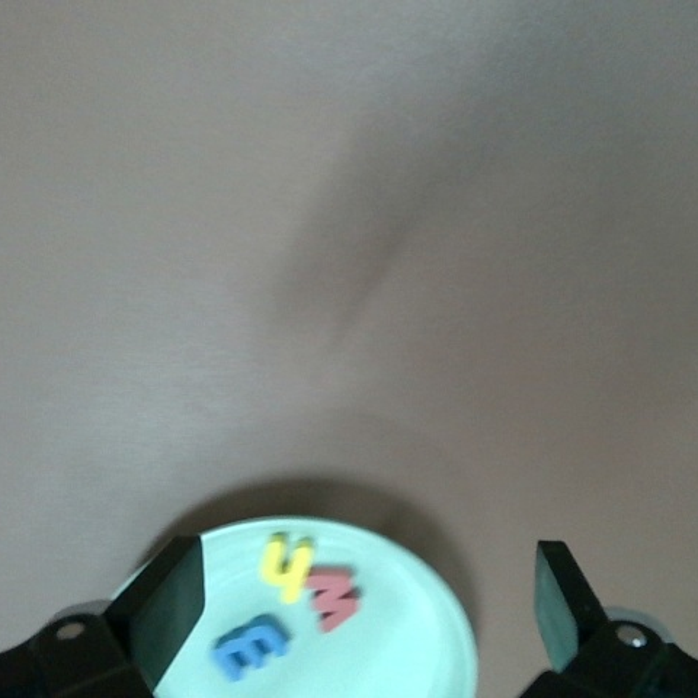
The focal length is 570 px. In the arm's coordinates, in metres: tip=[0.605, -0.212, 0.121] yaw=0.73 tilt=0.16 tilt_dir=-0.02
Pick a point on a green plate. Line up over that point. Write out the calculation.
Green plate: at (425, 618)
Going straight down, the gripper lands at: (357, 427)
Error right in the image ≈ 0.033 m
Error up in the image ≈ -0.110 m
Image right, in the arm's axes = (cos(yaw), sin(yaw)) = (cos(0.73), sin(0.73)) = (0.745, 0.667)
Image up, in the arm's axes = (-sin(yaw), cos(yaw)) = (-0.667, 0.745)
Move = error right × image right + error up × image up = 0.033 × (0.745, 0.667) + (-0.110) × (-0.667, 0.745) = (0.098, -0.060) m
New position = tip + move = (0.605, -0.212) + (0.098, -0.060) = (0.703, -0.272) m
Length of the move = √(0.098² + (-0.060)²) = 0.115 m
Lined up before moving (within 0.02 m)? 0.115 ≥ 0.02, so no
